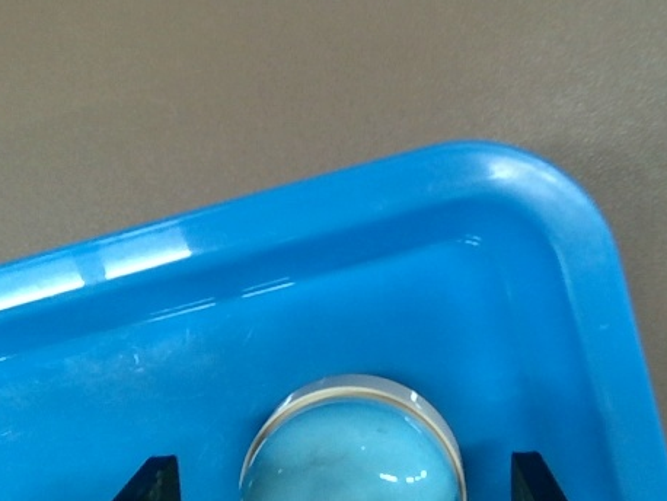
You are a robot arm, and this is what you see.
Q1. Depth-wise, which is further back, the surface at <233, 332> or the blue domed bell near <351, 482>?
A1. The surface at <233, 332> sits farther back.

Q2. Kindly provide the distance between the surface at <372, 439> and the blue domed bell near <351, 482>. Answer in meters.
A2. I'd say 0.011 m.

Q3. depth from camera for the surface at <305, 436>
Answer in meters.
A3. Approximately 0.140 m.

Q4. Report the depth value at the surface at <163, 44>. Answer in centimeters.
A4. That's 17.8 cm.

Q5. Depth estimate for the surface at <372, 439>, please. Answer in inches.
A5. It's roughly 5.4 in from the lens.

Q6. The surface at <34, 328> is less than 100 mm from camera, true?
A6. No.

